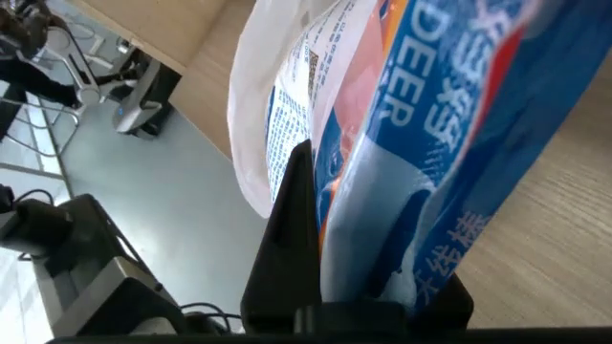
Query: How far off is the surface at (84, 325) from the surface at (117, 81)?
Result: 73.4 in.
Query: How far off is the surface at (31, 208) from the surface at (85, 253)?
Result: 4.0 in.
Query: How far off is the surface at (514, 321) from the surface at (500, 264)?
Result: 2.0 in.
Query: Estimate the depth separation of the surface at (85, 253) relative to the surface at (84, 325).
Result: 2.9 in.
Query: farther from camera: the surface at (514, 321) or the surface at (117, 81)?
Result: The surface at (117, 81).
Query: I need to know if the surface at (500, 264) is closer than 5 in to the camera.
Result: No.
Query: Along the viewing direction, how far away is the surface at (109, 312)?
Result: 17.0 in.
